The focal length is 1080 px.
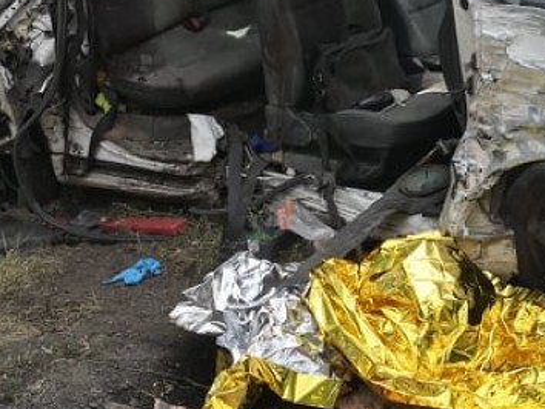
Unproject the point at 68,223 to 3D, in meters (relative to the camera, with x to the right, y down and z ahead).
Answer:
(-1.01, 0.09, 5.56)

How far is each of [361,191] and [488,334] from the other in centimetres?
108

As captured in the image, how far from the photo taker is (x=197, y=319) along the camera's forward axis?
13.5ft

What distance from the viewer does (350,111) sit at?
15.6 feet

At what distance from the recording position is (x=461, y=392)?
11.6 feet

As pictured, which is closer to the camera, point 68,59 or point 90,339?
point 90,339

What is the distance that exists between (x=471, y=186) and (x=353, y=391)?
2.77ft

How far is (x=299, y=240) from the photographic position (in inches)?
192

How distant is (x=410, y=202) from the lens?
432cm

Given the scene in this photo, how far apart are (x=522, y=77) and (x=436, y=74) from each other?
4.96 feet

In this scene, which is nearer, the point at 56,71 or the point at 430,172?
the point at 430,172

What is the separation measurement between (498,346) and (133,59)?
8.98 feet

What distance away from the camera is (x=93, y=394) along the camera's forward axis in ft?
13.2

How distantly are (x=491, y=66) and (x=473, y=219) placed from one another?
0.60 m

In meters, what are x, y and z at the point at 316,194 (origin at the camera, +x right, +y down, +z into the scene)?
(0.20, -0.05, 4.82)

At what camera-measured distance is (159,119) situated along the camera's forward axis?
553 cm

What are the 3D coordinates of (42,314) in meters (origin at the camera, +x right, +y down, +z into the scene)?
(-0.96, 0.46, 4.71)

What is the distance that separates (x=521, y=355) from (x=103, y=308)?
1865 millimetres

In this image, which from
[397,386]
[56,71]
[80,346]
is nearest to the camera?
[397,386]

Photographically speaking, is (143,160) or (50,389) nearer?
(50,389)

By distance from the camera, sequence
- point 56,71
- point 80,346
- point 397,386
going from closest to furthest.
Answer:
point 397,386
point 80,346
point 56,71

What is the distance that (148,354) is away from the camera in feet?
14.0

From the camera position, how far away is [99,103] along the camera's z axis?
562cm
